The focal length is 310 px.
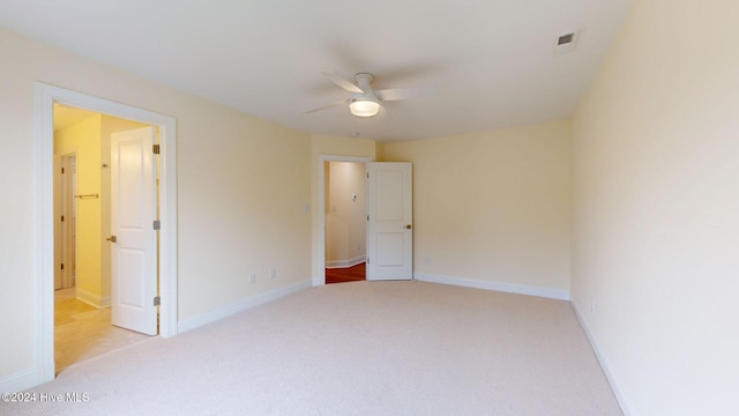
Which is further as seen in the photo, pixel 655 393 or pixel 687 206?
pixel 655 393

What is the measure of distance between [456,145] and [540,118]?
1.28 meters

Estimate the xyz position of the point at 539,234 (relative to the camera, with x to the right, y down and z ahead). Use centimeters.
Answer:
(240, 37, 443)

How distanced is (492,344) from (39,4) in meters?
4.02

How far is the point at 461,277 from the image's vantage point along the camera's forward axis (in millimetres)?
5027

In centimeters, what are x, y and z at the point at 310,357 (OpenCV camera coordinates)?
(-50, 126, 263)

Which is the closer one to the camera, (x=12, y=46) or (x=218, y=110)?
(x=12, y=46)

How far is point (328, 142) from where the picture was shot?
507 centimetres

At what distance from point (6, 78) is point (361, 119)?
3.07 meters

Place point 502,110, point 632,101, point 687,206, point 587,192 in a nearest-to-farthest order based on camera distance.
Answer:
1. point 687,206
2. point 632,101
3. point 587,192
4. point 502,110

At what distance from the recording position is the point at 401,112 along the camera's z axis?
377 centimetres

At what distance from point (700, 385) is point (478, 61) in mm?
2280

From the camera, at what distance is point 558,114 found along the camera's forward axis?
395 cm

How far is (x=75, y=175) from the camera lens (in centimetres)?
469

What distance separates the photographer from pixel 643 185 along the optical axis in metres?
1.68

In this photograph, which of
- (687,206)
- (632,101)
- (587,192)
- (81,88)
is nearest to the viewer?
(687,206)

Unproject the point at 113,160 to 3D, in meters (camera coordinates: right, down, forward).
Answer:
(-2.78, -0.52, 3.41)

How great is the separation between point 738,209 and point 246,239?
3998mm

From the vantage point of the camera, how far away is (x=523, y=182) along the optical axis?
454 cm

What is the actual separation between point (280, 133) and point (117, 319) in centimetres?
286

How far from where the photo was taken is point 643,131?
1.68 meters

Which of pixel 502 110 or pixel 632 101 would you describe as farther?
pixel 502 110

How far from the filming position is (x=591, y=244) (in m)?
2.86
